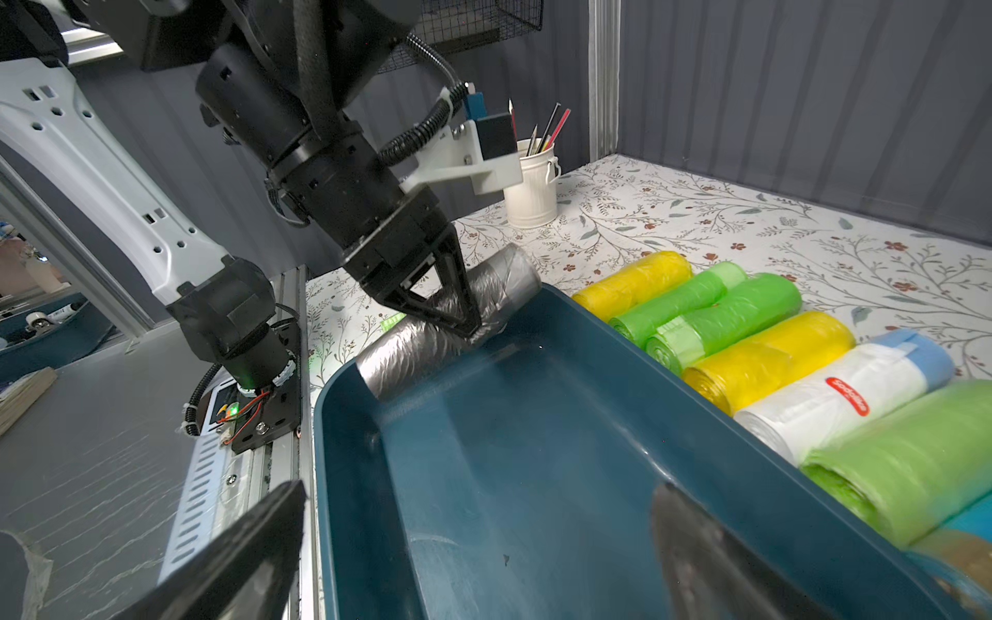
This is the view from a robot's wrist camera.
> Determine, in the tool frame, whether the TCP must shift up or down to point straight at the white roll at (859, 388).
down
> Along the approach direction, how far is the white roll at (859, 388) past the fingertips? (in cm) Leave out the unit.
13.2
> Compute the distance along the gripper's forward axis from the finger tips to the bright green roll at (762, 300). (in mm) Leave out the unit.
230
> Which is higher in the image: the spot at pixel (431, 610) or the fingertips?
the fingertips
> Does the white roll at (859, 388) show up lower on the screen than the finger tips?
no
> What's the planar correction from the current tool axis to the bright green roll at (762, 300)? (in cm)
right by 26.0, down by 5.3
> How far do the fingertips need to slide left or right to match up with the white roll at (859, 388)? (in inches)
right by 10.4
